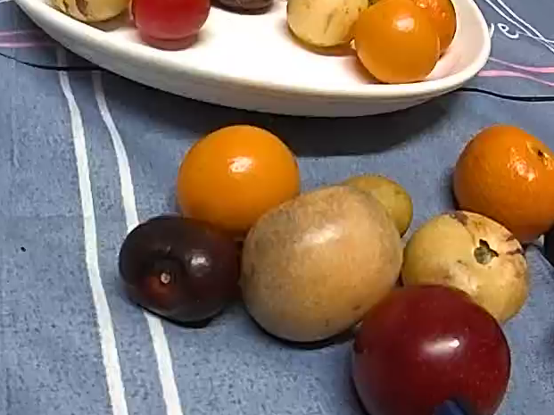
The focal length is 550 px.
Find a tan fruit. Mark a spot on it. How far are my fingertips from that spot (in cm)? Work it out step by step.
Where the fingertips would meet: at (204, 386), depth ~ 13.1 cm
Tan fruit: at (317, 262), depth ~ 12.8 cm
Ahead = object depth - fingertip depth = 12.8 - 13.1 = -0.3 cm
Right of the fingertips ~ 2.6 cm
Down from the fingertips ~ -3.0 cm
Total distance = sqrt(ahead**2 + right**2 + down**2) = sqrt((-0.3)**2 + 2.6**2 + (-3.0)**2) = 4.0 cm
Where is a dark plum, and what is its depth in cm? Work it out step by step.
Location: (180, 267)
Edge pixels: (118, 251), (238, 288)
Size in pixels = sqrt((238 - 118)**2 + (288 - 251)**2) = 126 px
Actual size ~ 3.2 cm
Depth = focal length * actual size / size in pixels = 550 * 3.2 / 126 = 14.0 cm
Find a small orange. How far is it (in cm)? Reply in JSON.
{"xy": [236, 178], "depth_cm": 15.0}
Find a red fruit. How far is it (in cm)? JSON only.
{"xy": [428, 361], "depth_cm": 11.2}
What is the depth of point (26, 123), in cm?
17.9
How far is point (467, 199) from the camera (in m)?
0.186
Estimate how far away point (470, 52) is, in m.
0.230
